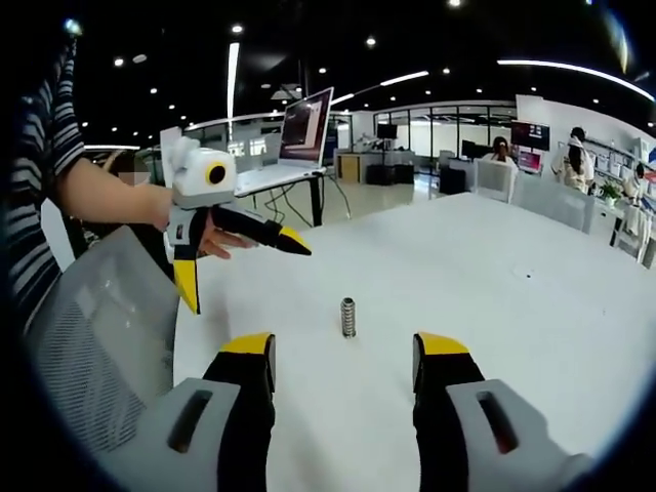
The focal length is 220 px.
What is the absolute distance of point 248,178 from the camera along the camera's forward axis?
1.954 ft

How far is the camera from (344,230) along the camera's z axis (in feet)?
1.88

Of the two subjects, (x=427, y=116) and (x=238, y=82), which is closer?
(x=238, y=82)

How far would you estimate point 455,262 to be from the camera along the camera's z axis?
0.38m

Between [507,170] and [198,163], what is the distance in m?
2.41

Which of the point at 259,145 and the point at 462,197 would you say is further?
the point at 259,145

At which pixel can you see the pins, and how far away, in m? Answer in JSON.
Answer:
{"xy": [349, 317], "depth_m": 0.236}

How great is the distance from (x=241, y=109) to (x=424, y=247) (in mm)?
5858

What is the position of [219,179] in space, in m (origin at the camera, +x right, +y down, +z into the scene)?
(-0.133, -0.072, 0.217)

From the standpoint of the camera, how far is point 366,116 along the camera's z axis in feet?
17.55

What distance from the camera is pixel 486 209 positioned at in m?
0.69

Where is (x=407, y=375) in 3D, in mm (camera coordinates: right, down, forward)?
(76, 141, 191)

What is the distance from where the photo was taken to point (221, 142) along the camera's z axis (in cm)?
457.9

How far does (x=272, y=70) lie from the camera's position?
3159 millimetres

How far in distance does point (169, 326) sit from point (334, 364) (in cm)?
28.1

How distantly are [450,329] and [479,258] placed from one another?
0.23 metres

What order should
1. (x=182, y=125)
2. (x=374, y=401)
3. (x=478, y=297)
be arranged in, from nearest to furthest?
(x=374, y=401) < (x=478, y=297) < (x=182, y=125)

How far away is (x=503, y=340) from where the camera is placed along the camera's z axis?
19.7 cm
